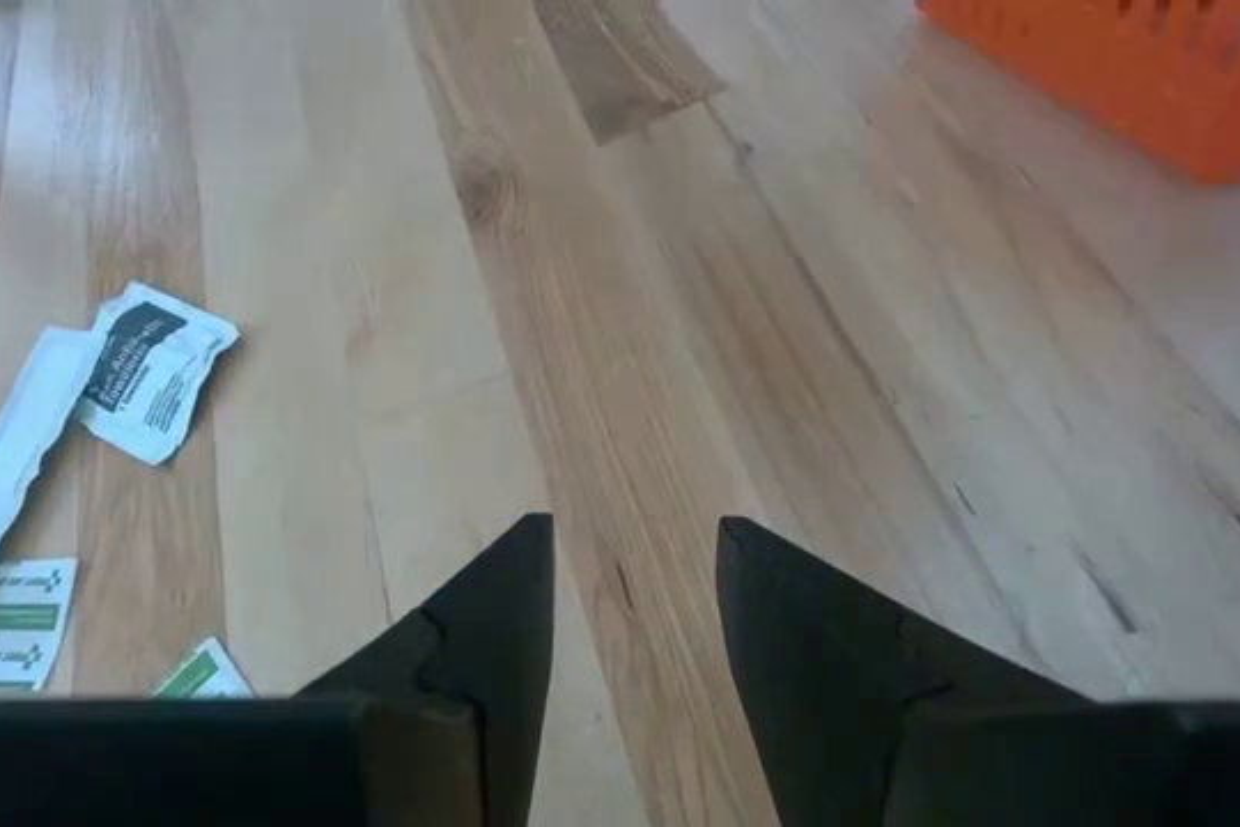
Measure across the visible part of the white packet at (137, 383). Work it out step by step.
Real size ~ 4.8 cm
Opposite edges: (107, 440), (180, 302)
Apparent size = sqrt((180 - 107)**2 + (440 - 302)**2) = 156 px
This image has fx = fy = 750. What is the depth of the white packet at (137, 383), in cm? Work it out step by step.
Distance from the camera = focal length * real size / apparent size = 750 * 4.8 / 156 = 23.1 cm
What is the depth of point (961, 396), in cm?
15.5
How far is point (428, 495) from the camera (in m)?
0.18
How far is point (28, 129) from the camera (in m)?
0.31
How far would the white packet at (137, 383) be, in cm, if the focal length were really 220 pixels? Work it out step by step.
Distance from the camera = focal length * real size / apparent size = 220 * 4.8 / 156 = 6.8 cm
